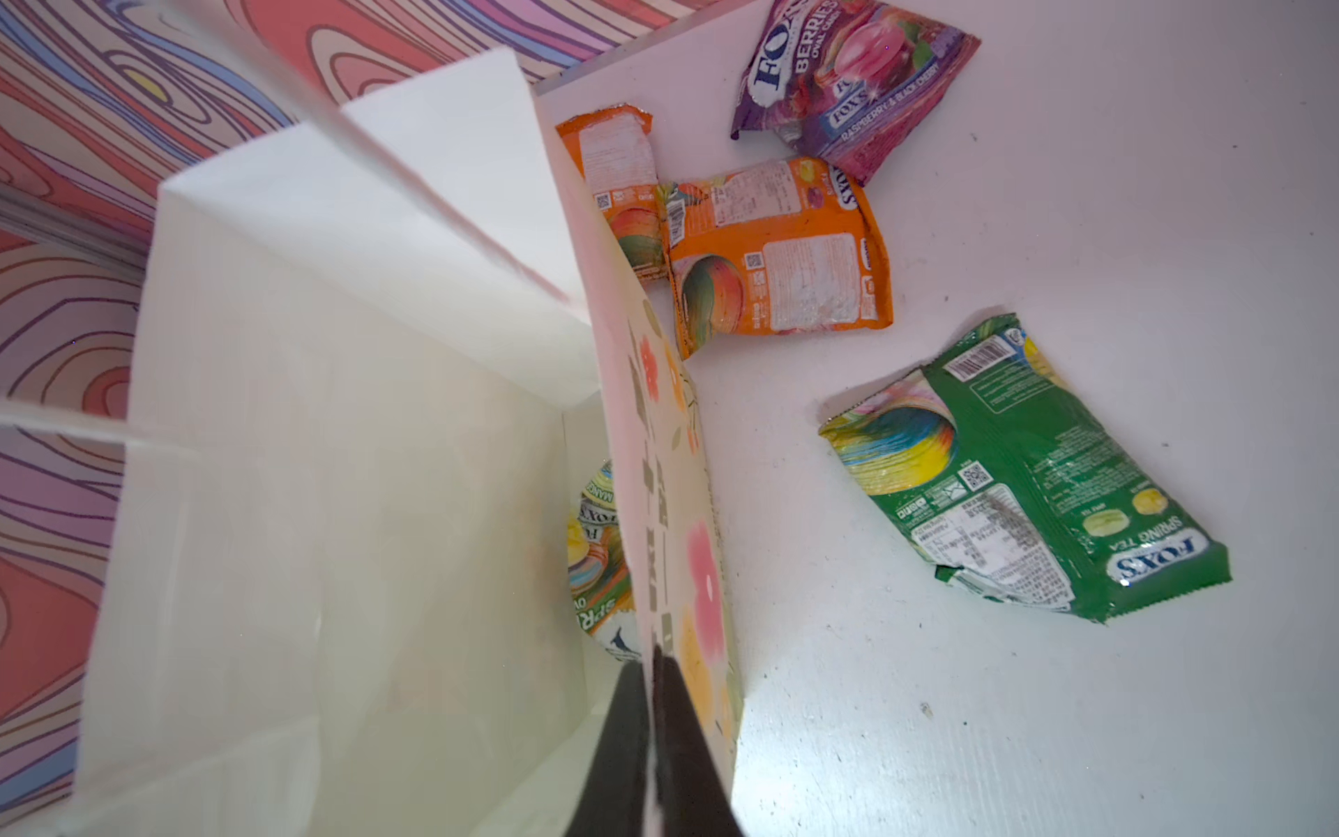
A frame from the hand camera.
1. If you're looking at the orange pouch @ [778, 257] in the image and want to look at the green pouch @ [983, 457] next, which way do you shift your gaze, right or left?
right
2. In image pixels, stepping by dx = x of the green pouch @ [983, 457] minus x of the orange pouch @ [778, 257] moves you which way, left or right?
right
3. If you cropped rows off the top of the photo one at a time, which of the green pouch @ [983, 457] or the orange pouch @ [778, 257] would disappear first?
the orange pouch
